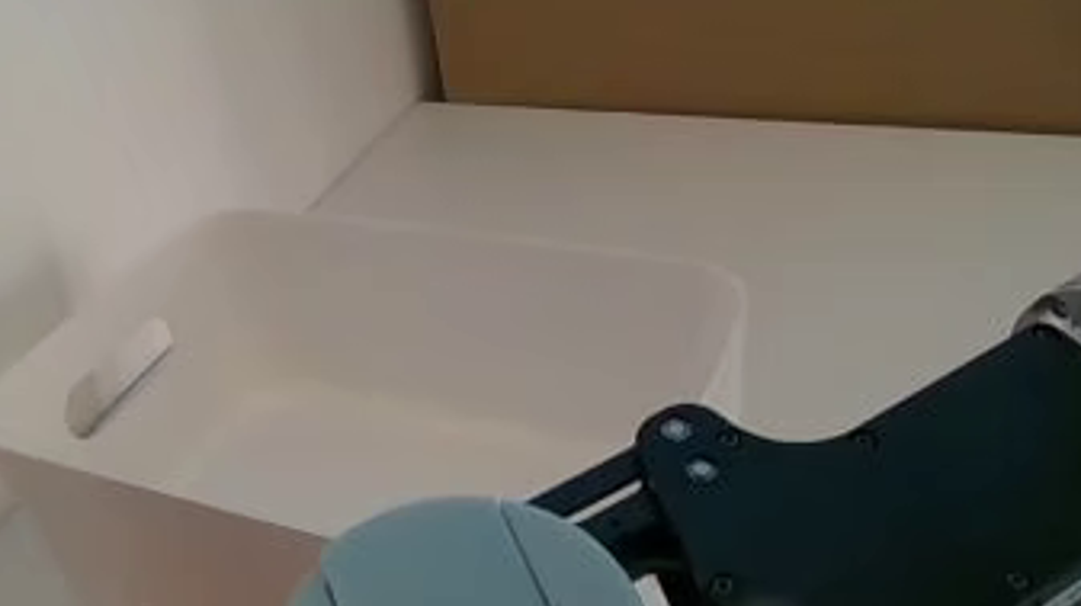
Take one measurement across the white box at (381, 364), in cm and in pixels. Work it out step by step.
Real size: about 26.2 cm
Opposite edges: (60, 553), (578, 250)
Size in pixels = sqrt((578 - 60)^2 + (553 - 250)^2) = 600 px
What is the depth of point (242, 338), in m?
0.678
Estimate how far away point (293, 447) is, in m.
0.661
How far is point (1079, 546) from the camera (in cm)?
21.3
